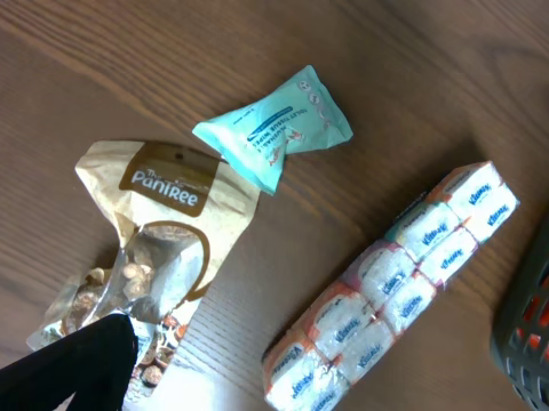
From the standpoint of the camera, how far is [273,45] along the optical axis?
0.373 meters

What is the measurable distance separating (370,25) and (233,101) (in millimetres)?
164

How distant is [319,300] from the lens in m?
0.330

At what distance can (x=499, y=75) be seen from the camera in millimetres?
384

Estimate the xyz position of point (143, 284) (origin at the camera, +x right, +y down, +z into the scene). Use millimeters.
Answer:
(-106, 65, 315)

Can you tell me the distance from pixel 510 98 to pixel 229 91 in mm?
305

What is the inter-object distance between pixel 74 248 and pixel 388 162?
12.19 inches

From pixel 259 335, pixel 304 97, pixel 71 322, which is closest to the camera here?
pixel 71 322

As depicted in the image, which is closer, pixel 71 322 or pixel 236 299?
pixel 71 322

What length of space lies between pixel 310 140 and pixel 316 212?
73 millimetres

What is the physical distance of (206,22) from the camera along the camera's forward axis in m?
0.370

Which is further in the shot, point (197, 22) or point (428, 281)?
point (197, 22)

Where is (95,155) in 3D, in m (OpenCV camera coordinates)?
(-0.152, -0.043, 0.335)

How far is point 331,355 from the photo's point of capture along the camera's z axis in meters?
0.291

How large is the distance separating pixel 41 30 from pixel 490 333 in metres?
0.534

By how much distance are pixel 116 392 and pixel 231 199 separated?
0.256m

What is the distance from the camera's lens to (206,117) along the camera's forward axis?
367 millimetres

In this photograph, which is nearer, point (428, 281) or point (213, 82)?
point (428, 281)

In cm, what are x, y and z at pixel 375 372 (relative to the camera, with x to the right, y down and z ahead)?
(10.3, 16.9, 36.5)

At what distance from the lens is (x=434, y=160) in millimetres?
376

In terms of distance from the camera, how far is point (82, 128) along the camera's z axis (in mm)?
361

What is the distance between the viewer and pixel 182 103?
366mm

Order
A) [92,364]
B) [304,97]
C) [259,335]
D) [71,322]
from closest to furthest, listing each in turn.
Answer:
1. [92,364]
2. [71,322]
3. [304,97]
4. [259,335]
